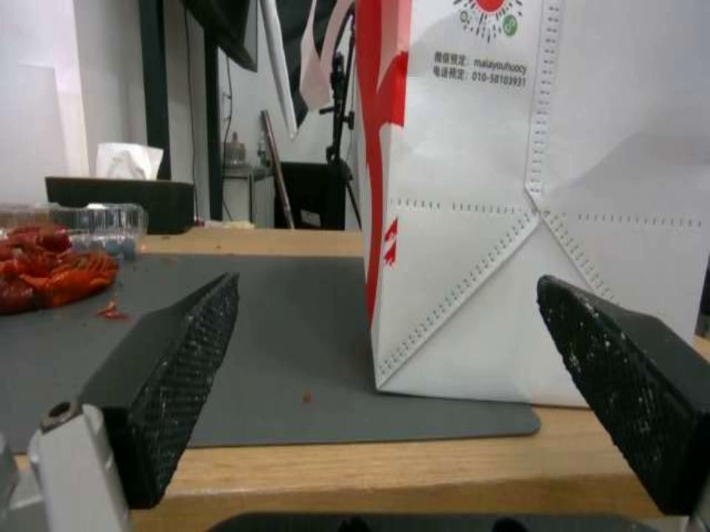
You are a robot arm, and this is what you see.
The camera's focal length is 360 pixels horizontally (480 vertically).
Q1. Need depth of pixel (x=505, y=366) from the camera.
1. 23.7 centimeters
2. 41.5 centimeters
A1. 1

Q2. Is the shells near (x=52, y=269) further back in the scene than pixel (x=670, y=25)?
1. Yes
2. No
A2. 1

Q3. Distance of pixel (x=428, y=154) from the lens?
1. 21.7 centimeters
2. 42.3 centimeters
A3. 1

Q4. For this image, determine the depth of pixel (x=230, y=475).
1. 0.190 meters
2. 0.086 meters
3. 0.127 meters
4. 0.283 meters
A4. 1

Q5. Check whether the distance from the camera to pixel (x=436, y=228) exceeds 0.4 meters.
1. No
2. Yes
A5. 1

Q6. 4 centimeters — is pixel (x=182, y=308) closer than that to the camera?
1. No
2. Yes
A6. 1

